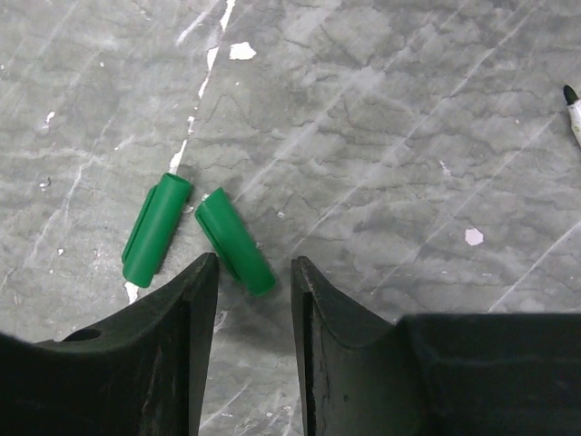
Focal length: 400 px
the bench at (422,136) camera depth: 15 centimetres
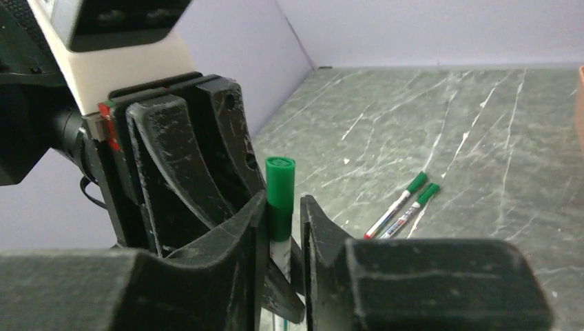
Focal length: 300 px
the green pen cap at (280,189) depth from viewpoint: 12 centimetres
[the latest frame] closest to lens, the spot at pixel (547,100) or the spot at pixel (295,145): the spot at pixel (547,100)
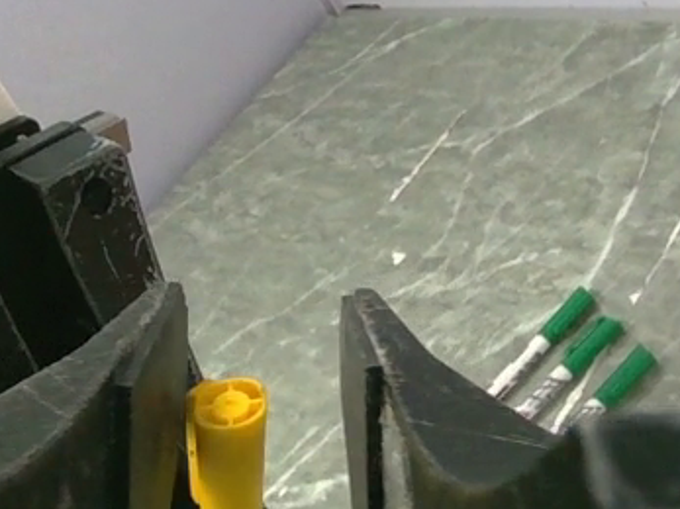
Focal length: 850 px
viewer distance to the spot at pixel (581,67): 68 centimetres
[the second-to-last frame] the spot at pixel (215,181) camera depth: 15 centimetres
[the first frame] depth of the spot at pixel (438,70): 14 centimetres
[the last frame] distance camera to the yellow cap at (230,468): 14 centimetres
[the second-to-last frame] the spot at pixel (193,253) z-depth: 8 centimetres
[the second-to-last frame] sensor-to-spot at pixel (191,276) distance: 5 centimetres
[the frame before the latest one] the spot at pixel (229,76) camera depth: 76 centimetres
